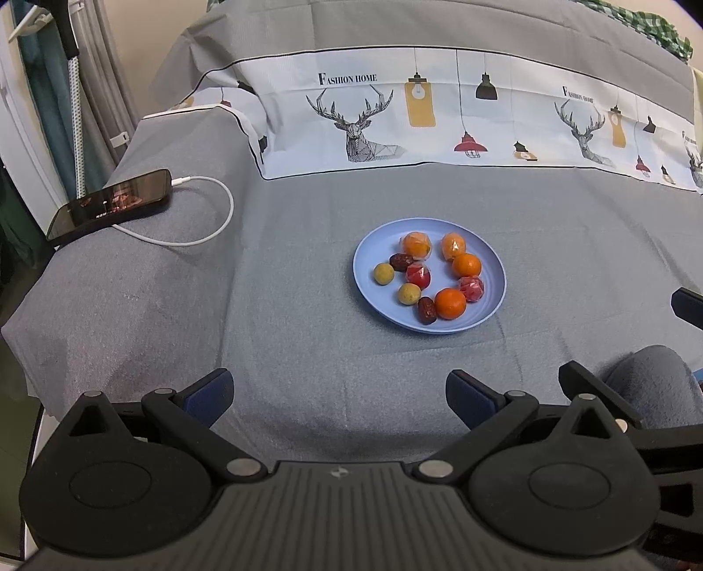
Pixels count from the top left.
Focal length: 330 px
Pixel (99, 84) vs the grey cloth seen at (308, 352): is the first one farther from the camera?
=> Yes
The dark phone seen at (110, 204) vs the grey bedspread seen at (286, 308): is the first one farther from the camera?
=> No
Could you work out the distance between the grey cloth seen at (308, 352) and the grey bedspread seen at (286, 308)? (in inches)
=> 2.7in
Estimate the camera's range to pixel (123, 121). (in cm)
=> 71.5cm
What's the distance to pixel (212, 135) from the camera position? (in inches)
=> 16.6in
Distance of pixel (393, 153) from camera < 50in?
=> Yes
